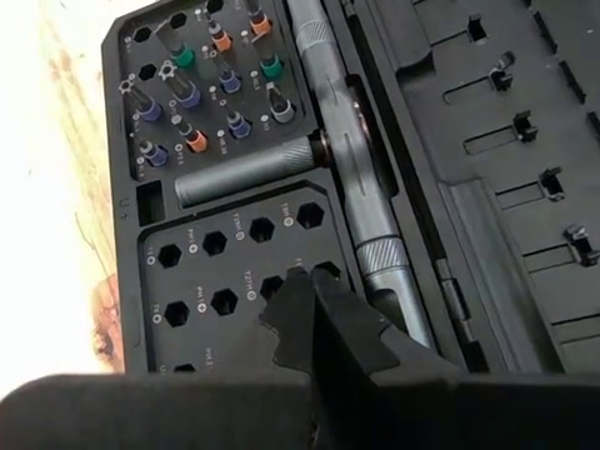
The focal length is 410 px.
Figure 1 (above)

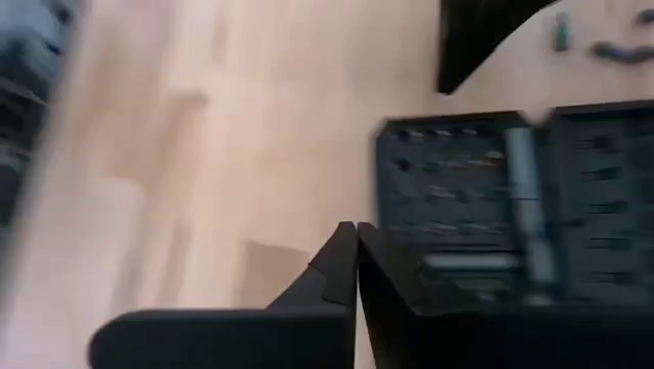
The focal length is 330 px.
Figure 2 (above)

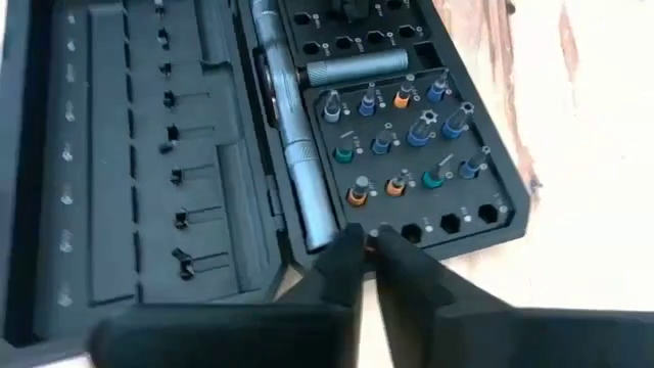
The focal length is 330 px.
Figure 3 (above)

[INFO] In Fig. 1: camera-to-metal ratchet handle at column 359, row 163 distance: 111mm
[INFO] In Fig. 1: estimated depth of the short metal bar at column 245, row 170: 115mm
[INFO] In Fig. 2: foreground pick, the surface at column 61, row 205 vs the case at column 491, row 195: the case at column 491, row 195
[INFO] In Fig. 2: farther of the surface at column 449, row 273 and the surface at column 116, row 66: the surface at column 116, row 66
